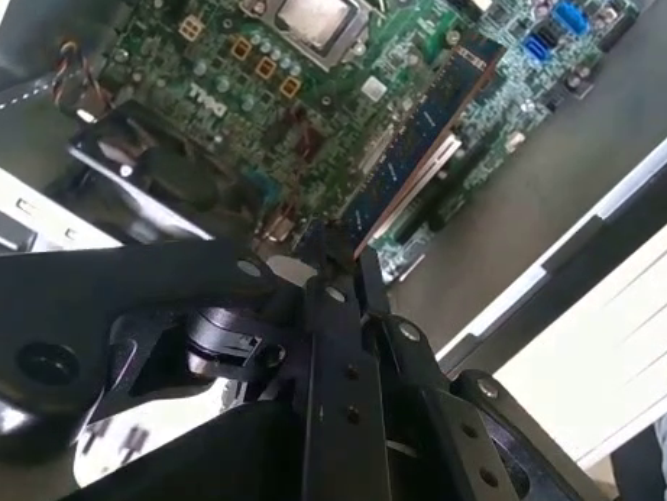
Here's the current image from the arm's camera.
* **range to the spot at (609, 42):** 35 centimeters
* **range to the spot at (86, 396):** 7 centimeters
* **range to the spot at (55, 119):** 30 centimeters
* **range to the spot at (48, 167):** 26 centimeters
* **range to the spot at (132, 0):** 35 centimeters
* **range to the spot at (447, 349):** 28 centimeters
